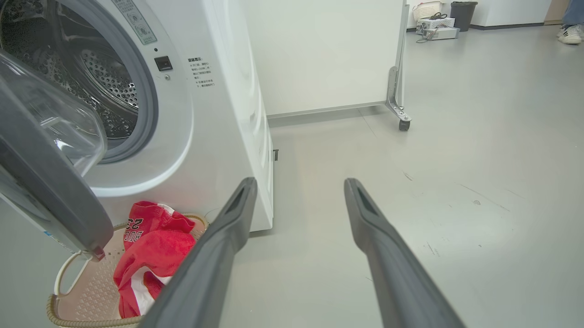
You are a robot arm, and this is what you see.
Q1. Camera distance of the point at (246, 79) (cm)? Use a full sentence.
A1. Along the camera's viewing axis, the point at (246, 79) is 50.6 cm out.

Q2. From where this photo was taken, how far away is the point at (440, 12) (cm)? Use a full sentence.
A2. The point at (440, 12) is at a depth of 241.1 cm.

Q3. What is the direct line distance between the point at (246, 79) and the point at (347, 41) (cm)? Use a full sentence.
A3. The 3D distance between the point at (246, 79) and the point at (347, 41) comes to 54.2 cm.

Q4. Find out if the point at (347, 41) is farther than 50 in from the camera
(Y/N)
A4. N

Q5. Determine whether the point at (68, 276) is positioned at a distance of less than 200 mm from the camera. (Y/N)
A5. N

